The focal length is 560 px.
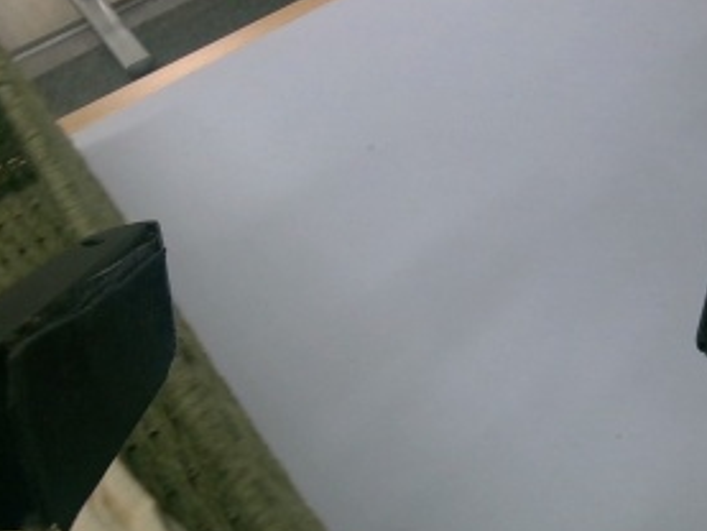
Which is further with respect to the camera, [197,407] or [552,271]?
[552,271]

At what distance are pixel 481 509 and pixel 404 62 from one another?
263 millimetres

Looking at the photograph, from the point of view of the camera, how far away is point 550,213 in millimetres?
281

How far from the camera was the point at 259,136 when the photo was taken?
0.33m

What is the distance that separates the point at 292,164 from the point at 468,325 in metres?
0.14

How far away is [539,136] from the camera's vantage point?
1.009ft

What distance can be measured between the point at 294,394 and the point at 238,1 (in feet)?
4.88

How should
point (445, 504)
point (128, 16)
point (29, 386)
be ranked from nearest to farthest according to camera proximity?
point (29, 386) → point (445, 504) → point (128, 16)

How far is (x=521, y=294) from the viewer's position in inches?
10.23

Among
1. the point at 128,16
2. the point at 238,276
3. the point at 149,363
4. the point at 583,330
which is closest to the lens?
the point at 149,363

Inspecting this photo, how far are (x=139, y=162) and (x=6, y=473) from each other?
29.0cm

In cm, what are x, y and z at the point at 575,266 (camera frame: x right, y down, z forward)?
(10.9, 0.1, 26.4)

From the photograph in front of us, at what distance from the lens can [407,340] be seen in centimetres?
25.5

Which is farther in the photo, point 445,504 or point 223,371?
point 223,371

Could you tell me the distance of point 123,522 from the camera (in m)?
0.20

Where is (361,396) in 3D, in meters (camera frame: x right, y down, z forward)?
(0.004, 0.057, 0.244)

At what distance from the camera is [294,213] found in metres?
0.30

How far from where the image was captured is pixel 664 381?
0.759 ft

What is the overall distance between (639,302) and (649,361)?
29 millimetres

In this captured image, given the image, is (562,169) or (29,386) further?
(562,169)

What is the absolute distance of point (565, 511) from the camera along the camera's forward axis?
8.30 inches

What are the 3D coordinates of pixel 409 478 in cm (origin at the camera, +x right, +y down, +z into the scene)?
(2.3, 8.6, 22.4)

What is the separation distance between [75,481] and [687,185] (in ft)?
1.00
